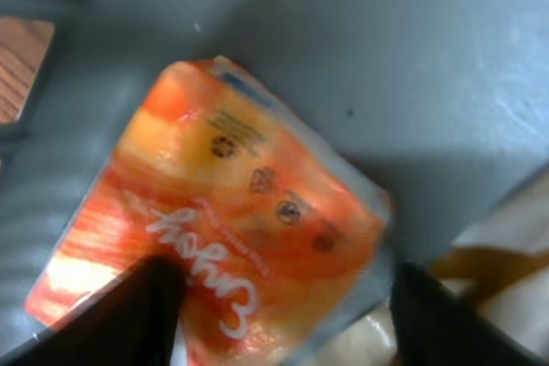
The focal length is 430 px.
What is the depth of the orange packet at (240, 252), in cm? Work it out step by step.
Physical span ≈ 5.9 cm
Endpoints: (103, 173), (336, 307)
Apparent span = √((336 − 103)² + (307 − 173)²) = 269 px
Distance from the camera = focal length × physical span / apparent span = 430 × 5.9 / 269 = 9.4 cm
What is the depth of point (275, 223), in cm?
8.8
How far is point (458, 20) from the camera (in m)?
0.08
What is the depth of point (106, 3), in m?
0.09
